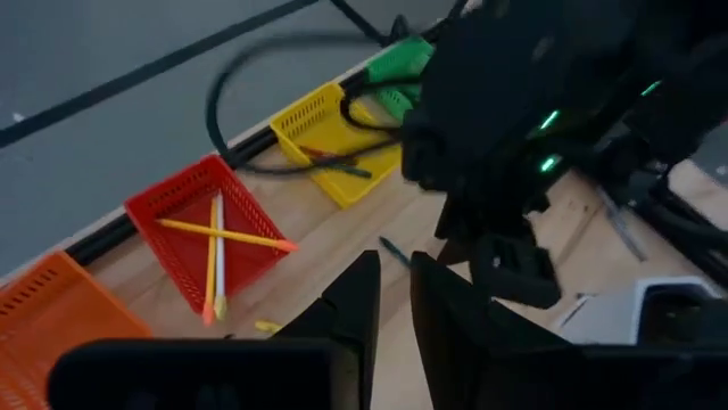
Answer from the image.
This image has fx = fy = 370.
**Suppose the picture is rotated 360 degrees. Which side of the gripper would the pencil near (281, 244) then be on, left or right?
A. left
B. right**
A

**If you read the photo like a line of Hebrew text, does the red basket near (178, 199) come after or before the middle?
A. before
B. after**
B

